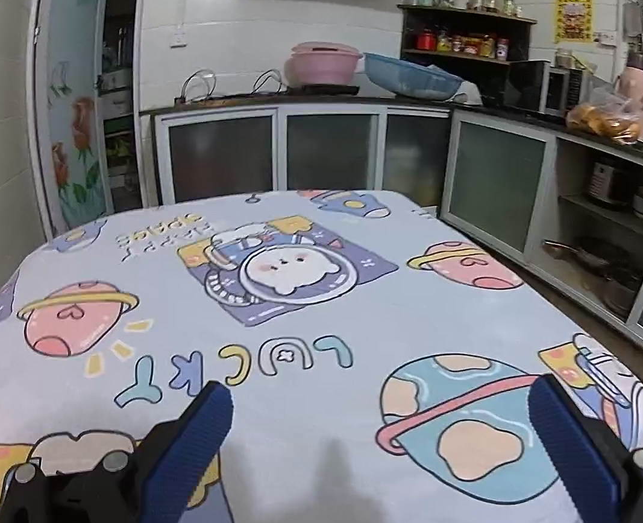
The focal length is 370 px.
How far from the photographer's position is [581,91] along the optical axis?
1.171m

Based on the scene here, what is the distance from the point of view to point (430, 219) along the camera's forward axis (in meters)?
0.703

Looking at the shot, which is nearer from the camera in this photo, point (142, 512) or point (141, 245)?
point (142, 512)

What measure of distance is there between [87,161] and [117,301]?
2.188 metres

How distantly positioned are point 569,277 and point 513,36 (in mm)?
1552

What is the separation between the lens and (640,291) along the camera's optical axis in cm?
90.8

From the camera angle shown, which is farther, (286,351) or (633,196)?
(633,196)

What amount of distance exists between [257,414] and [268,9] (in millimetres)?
2059

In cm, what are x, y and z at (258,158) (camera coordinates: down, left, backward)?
(-42.6, 27.2, -149.9)

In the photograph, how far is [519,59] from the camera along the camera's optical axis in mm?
1766

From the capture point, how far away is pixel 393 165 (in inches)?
68.41

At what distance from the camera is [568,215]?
136.6 centimetres

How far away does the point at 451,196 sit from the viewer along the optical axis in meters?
1.829

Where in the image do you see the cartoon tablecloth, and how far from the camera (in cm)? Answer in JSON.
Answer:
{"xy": [320, 315], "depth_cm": 41.9}

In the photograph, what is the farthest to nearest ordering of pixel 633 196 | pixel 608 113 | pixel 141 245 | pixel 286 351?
pixel 633 196, pixel 608 113, pixel 141 245, pixel 286 351

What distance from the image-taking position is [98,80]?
1.981 metres

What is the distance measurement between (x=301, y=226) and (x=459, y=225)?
1.346 m

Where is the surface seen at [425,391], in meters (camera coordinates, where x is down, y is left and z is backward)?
(0.118, -0.092, -0.311)
